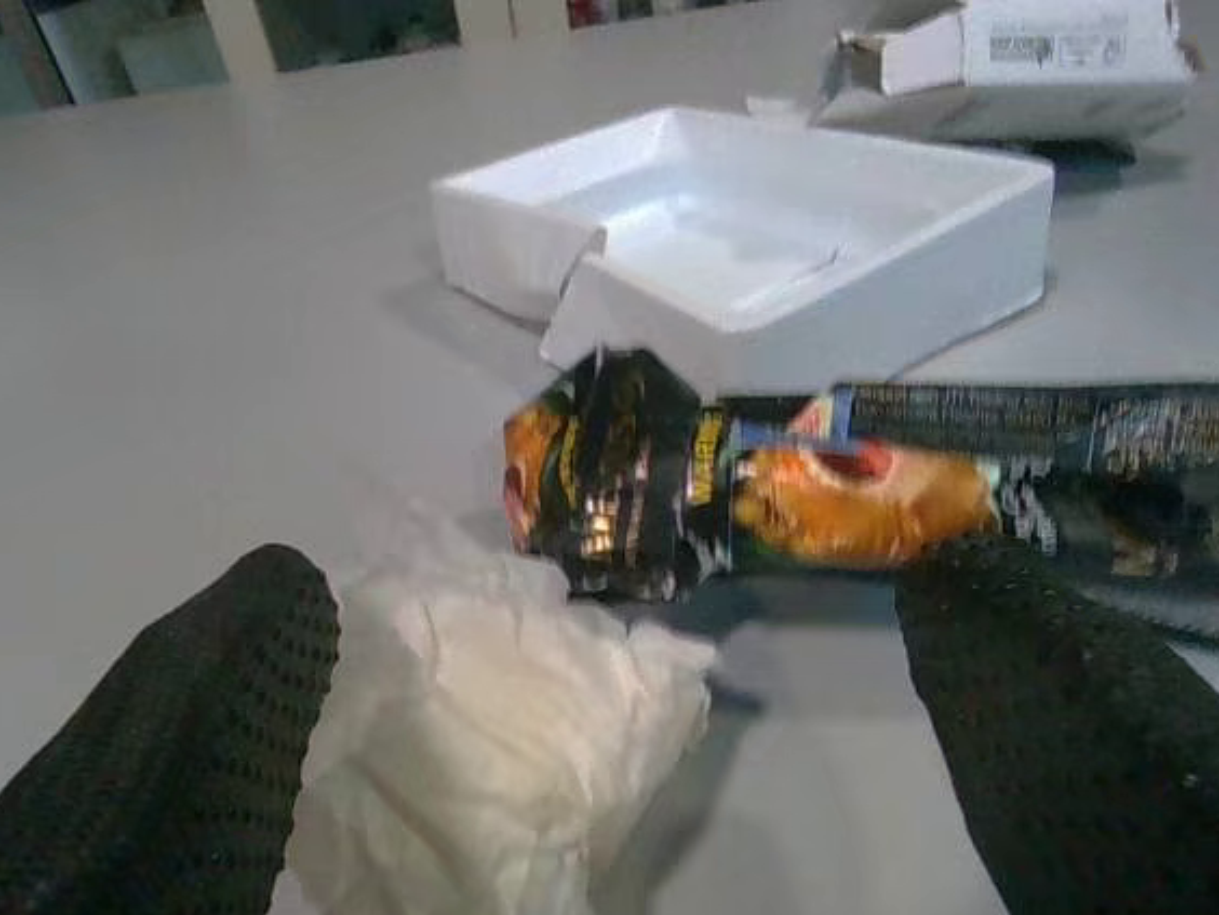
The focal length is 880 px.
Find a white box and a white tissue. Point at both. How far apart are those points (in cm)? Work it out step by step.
White box: pixel (779, 258), depth ≈ 27.7 cm
White tissue: pixel (500, 734), depth ≈ 10.7 cm
Gap across the image ≈ 13.5 cm
Depth gap = 27.7 - 10.7 = 17.0 cm
Distance = √(gap across the image² + depth gap²) = √(13.5² + 17.0²) = 21.7 cm
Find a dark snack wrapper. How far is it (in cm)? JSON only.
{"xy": [653, 487], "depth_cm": 14.7}
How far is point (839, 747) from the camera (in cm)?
14.1
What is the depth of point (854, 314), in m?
0.195
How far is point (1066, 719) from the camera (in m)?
0.070
